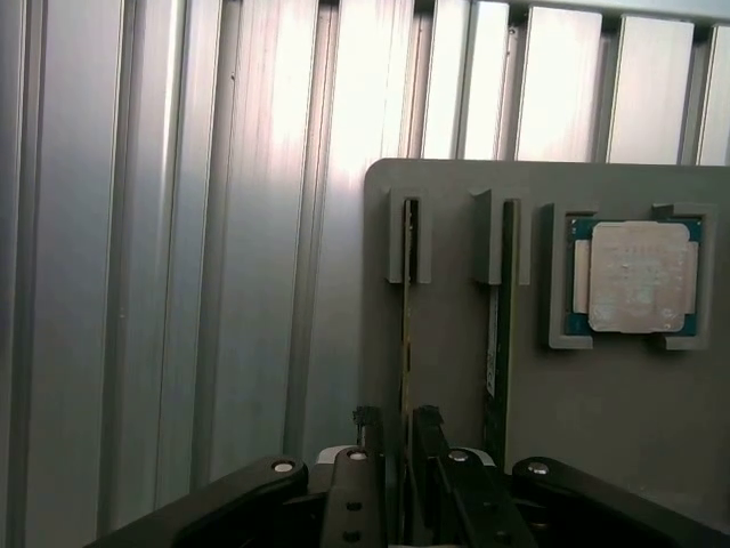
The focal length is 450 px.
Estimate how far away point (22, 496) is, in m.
0.195
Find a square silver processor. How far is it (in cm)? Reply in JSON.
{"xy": [642, 259], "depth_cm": 17.2}
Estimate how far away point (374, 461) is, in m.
0.102
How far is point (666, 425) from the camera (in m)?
0.189
